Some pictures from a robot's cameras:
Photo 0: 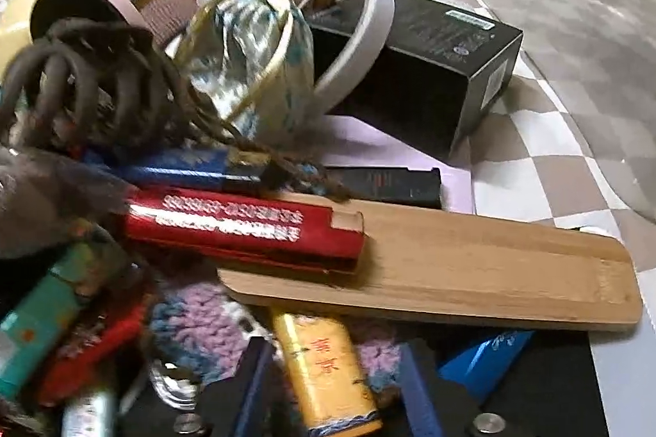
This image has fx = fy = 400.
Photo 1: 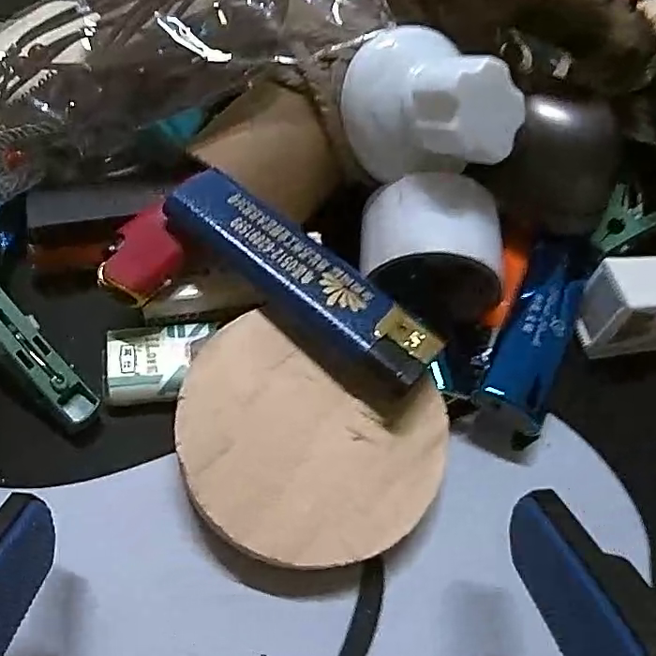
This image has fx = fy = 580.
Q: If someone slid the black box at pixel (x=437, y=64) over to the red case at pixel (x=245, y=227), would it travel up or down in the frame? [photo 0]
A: down
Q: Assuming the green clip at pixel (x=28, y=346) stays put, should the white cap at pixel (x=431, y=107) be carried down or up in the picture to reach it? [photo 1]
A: down
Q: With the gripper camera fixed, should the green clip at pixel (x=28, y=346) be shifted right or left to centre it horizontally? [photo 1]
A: right
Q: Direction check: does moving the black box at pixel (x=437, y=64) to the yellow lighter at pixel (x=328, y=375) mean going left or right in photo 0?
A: left
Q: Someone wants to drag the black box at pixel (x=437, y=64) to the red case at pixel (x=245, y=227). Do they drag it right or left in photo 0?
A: left
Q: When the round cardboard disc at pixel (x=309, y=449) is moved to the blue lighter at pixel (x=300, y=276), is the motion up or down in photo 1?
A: up
